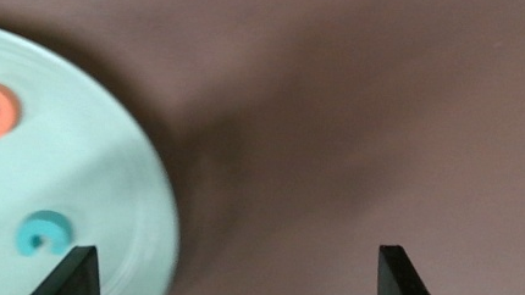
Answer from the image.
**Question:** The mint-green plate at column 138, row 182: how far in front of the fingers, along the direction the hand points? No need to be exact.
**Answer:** 5 centimetres

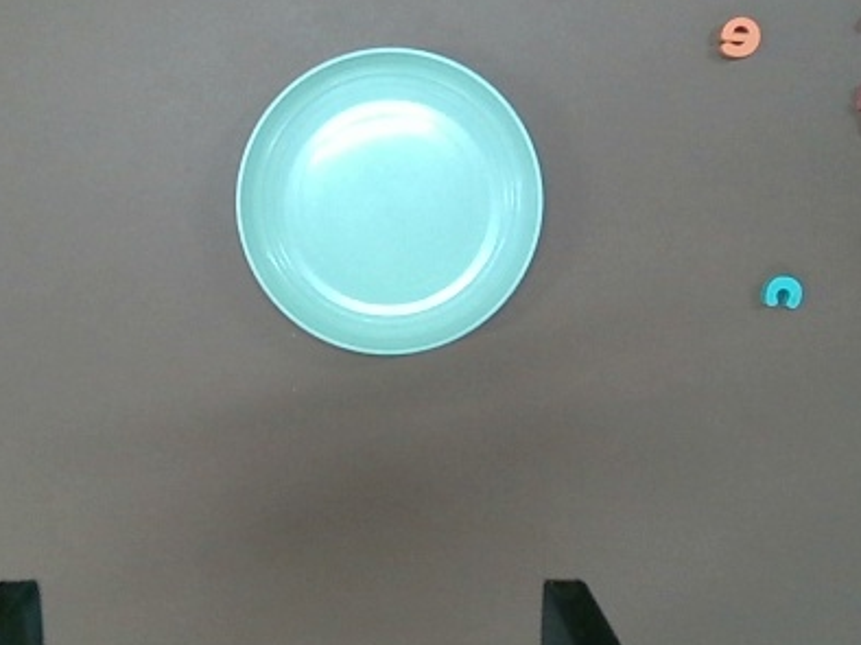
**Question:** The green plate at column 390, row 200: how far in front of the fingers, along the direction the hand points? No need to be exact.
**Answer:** 41 centimetres

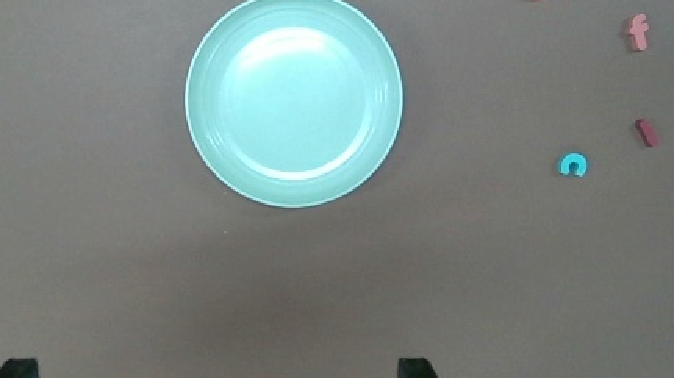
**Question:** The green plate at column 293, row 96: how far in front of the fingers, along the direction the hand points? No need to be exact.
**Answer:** 41 centimetres

